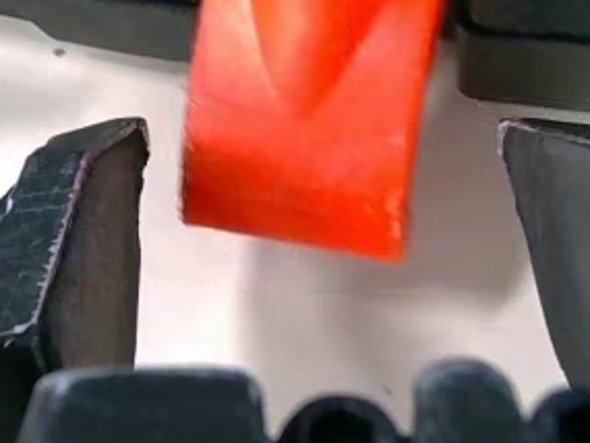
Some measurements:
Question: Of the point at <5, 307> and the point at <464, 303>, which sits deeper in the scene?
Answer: point at <464, 303>

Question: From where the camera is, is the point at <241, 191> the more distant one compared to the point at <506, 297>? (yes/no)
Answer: No

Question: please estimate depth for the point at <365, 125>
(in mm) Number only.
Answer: 92

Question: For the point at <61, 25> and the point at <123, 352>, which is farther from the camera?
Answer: point at <61, 25>

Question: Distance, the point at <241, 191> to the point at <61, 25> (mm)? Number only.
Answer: 59

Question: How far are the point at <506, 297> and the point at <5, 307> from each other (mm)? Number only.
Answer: 76

